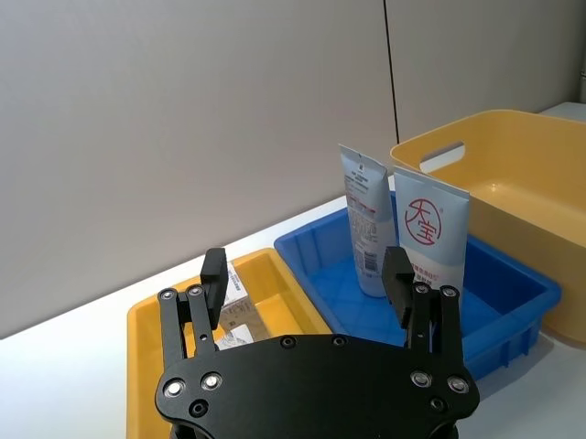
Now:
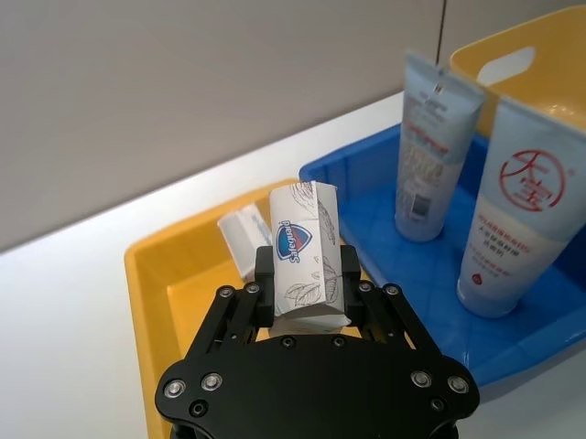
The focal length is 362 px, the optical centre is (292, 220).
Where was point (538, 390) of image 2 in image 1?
[481, 414]
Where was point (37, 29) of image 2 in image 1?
[84, 147]
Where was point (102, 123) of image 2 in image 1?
[122, 213]
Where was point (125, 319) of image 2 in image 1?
[124, 374]
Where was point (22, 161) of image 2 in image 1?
[57, 242]
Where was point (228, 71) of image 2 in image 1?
[222, 172]
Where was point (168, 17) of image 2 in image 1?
[176, 135]
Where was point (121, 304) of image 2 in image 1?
[121, 361]
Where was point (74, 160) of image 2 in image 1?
[97, 242]
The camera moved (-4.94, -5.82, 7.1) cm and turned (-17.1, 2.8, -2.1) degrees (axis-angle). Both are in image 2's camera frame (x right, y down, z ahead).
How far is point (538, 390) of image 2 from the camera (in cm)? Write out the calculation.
Match in image 1: (481, 414)
Lens distortion: small
Corrected for the turn = (481, 414) rotated by (17.1, -2.8, 2.1) degrees = (437, 294)
Shift in x = 437 - 538 = -101 px
Pixels from centre = 437 - 292 = 145 px
Depth = (focal length * move right - pixels from centre * move ahead) / shift = (362 * (-4.94) - 145 * 7.1) / (-101) = (-1788.28 - 1029.5) / (-101) = -2817.78 / (-101) = 27.9 cm
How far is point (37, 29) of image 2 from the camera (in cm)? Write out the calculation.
Match in image 1: (84, 147)
Lens distortion: small
Corrected for the turn = (84, 147) rotated by (17.1, -2.8, 2.1) degrees = (38, 9)
Shift in y = 9 - 29 = -20 px
Pixels from centre = 9 - 220 = -211 px
Depth = (focal length * move down - pixels from centre * move ahead) / shift = (362 * (-5.82) - (-211) * 7.1) / (-20) = (-2106.84 - (-1498.1)) / (-20) = -608.74 / (-20) = 30.4 cm
